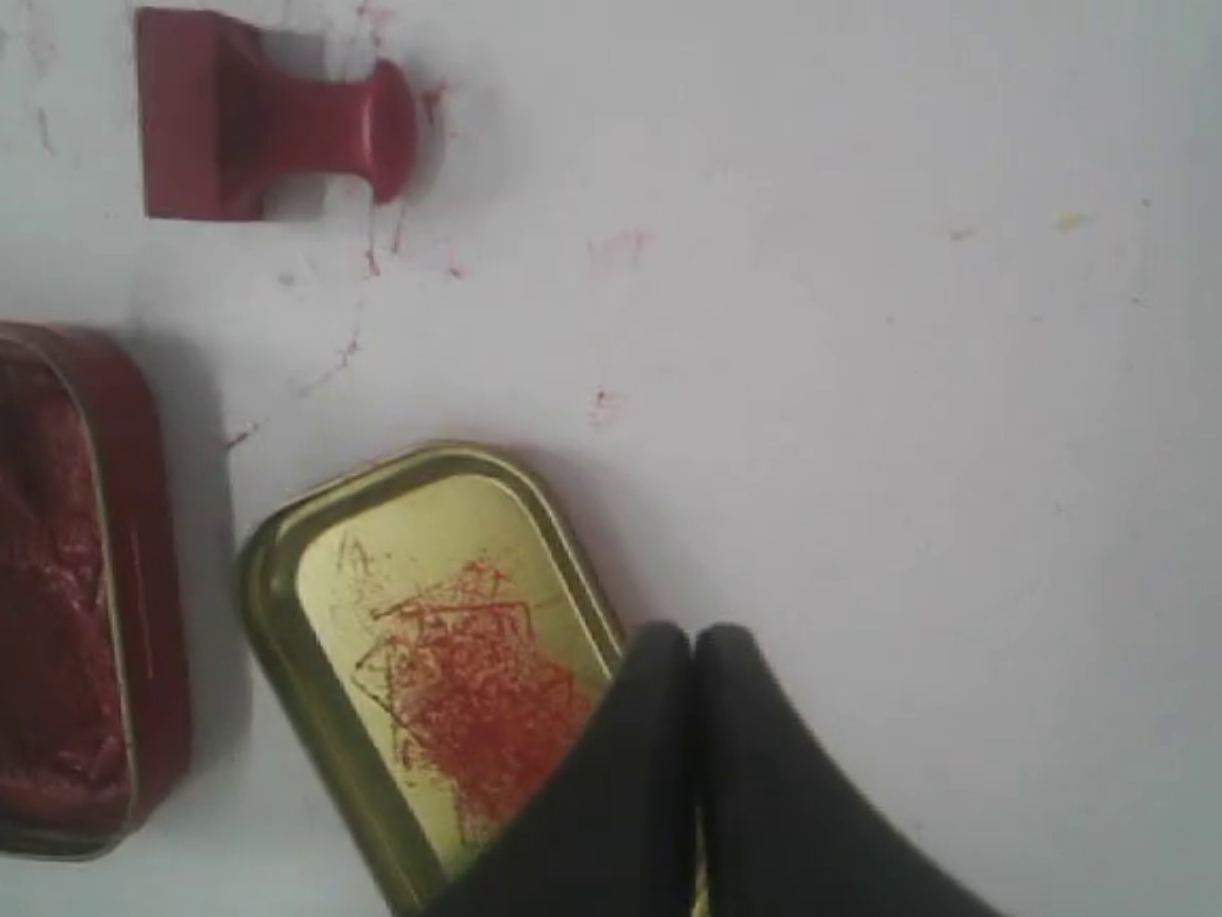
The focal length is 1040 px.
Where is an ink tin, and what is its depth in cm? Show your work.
Location: (160, 637)
Opposite edges: (96, 332), (96, 856)
Size in pixels = 856 − 332 = 524 px
Actual size ≈ 12.9 cm
Depth = focal length × actual size ÷ size in pixels = 1040 × 12.9 ÷ 524 = 25.6 cm
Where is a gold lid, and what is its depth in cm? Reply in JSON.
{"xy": [404, 595], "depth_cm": 24.5}
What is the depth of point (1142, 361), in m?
0.211
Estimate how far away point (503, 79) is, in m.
0.223
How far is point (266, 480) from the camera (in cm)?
24.7
